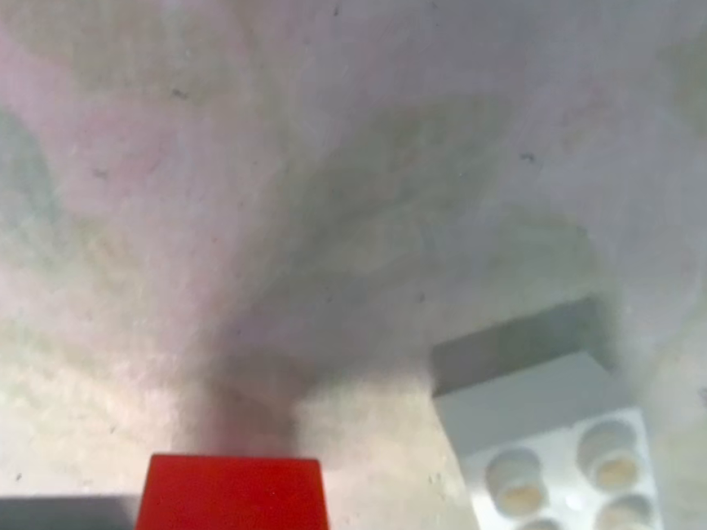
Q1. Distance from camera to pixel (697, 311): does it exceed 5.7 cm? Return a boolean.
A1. True

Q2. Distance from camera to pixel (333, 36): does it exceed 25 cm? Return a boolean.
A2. False

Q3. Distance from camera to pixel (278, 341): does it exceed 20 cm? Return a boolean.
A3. False

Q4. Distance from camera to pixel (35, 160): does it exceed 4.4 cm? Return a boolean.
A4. True

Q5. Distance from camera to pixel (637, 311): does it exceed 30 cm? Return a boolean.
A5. False

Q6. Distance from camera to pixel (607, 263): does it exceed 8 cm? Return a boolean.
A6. True

